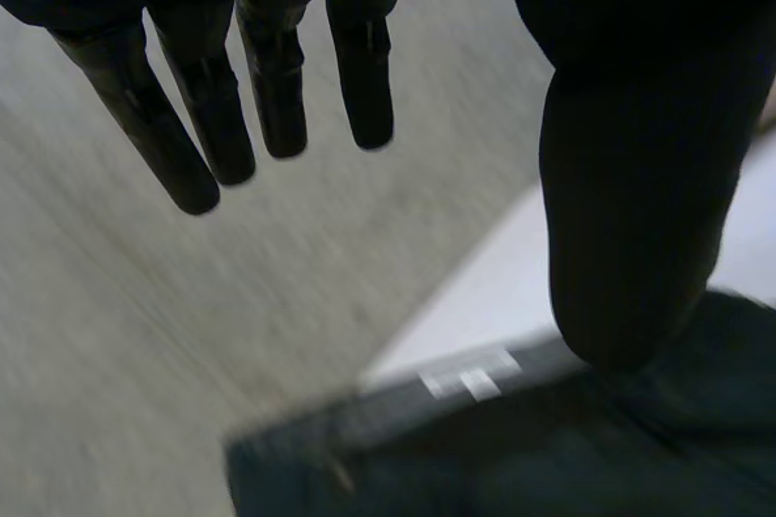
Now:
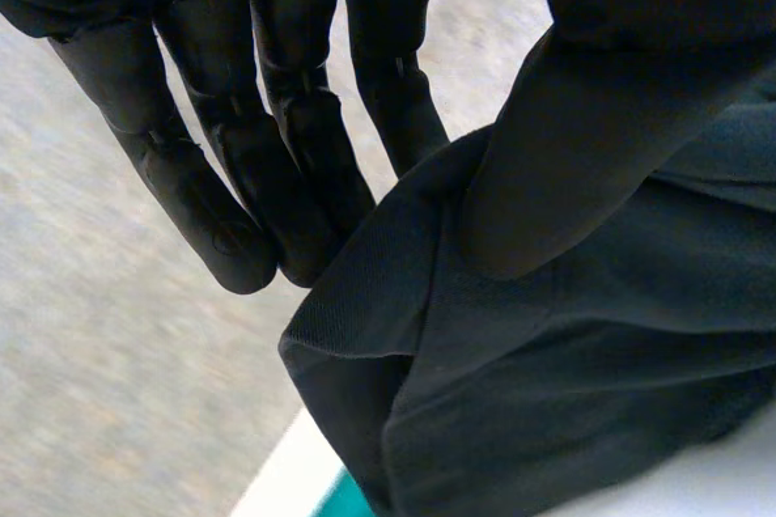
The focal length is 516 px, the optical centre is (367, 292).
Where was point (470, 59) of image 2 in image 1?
[418, 232]
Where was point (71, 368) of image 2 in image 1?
out of view
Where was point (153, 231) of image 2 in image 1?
[97, 360]
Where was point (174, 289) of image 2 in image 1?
[105, 415]
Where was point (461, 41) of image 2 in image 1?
[410, 217]
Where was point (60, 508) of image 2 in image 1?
out of view
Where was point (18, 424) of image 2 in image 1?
out of view
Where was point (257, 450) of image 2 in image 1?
out of view
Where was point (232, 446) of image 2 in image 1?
out of view
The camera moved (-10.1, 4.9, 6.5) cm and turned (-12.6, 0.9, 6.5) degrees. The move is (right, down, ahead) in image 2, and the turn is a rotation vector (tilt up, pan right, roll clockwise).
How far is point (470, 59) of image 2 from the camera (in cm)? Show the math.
In image 1: (418, 232)
Lens distortion: small
With the camera's turn undone = (418, 232) rotated by (12.6, -0.9, -6.5) degrees = (398, 107)
Disparity in x = 398 - 470 = -72 px
Pixels from centre = 398 - 367 = 31 px
Depth = (focal length × move right - pixels from centre × move ahead) / disparity = (516 × (-10.1) - 31 × 6.5) / (-72) = (-5211.6 - 201.5) / (-72) = -5413.1 / (-72) = 75.2 cm
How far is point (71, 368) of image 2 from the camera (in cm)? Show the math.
In image 1: out of view, so can't triangulate
Depth by eye ≈ 51.7 cm
